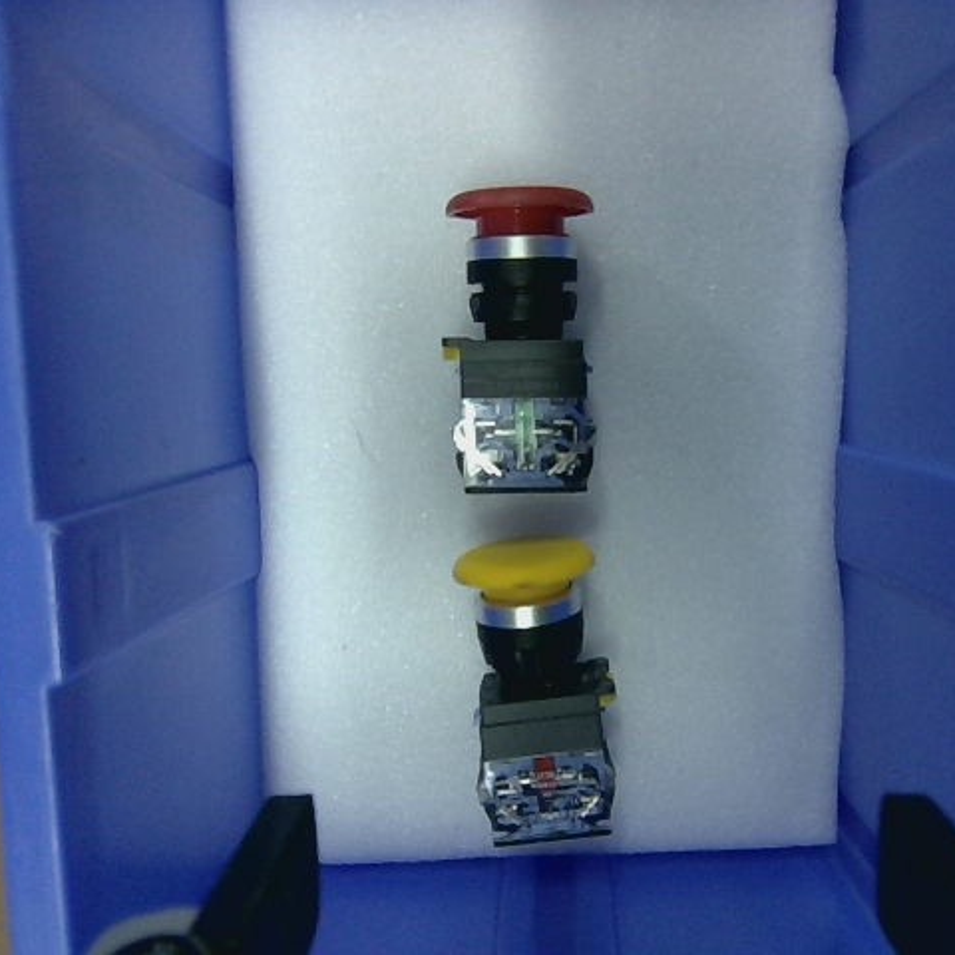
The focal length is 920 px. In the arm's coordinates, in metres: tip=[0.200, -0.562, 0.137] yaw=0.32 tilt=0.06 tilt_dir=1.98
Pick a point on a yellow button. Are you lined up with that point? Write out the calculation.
Yellow button: at (522, 572)
Spot straight below the gripper: (585, 673)
Gap right in the picture ≈ -0.016 m
Gap up in the picture ≈ 0.029 m
Picture right, in the arm's axes = (cos(yaw), sin(yaw)) = (cos(0.32), sin(0.32)) = (0.949, 0.315)
Picture up, in the arm's axes = (-sin(yaw), cos(yaw)) = (-0.315, 0.949)
Move = gap right × picture right + gap up × picture up = -0.016 × (0.949, 0.315) + 0.029 × (-0.315, 0.949) = (-0.024, 0.022) m
Target = tip + move = (0.200, -0.562) + (-0.024, 0.022) = (0.176, -0.540) m
Distance to move = √((-0.024)² + 0.022²) = 0.033 m
Lined up (within 0.02 m)? 0.033 ≥ 0.02, so no
